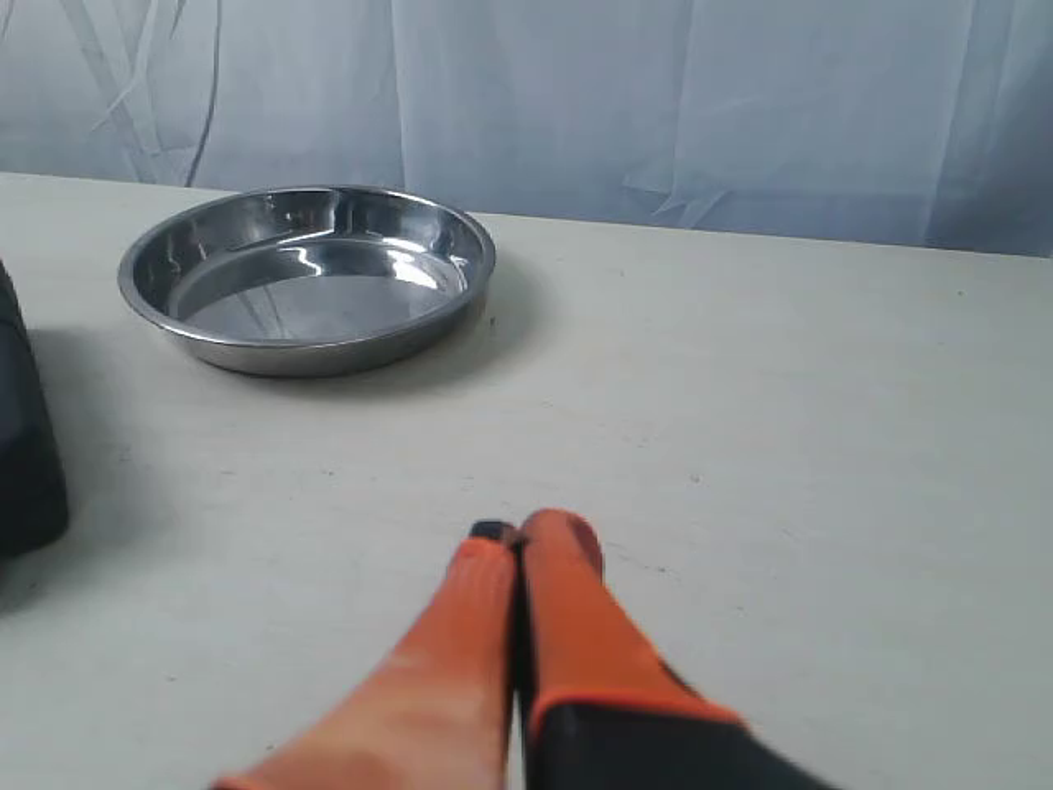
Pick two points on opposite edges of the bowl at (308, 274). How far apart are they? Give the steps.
True size ≈ 21.6 cm
Edges: (123, 294), (492, 271)
Size in the image = √((492 − 123)² + (294 − 271)²) = 370 px
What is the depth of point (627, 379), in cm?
47.5
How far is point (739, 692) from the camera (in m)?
0.304
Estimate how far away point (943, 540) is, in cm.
37.2
